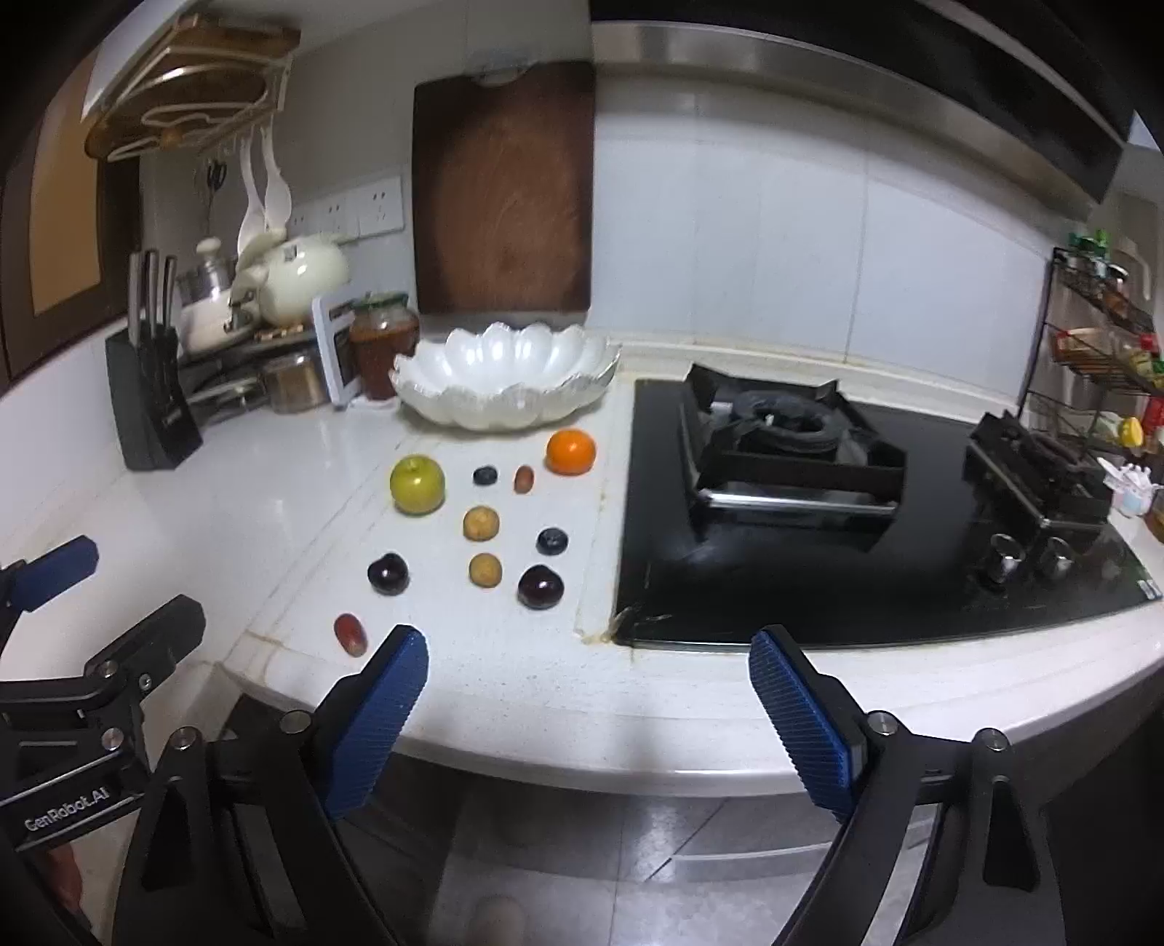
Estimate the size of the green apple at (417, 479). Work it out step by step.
Actual span ≈ 5.2 cm
Opposite edges: (417, 454), (417, 517)
Apparent span = 517 - 454 = 63 px
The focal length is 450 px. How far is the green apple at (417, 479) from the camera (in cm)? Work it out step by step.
Depth = focal length · actual span / apparent span = 450 · 5.2 / 63 = 37.1 cm
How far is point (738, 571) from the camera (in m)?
0.30
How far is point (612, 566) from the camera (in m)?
0.32
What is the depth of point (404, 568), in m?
0.29
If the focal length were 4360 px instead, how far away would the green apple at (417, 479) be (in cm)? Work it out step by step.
Depth = focal length · actual span / apparent span = 4360 · 5.2 / 63 = 359.9 cm
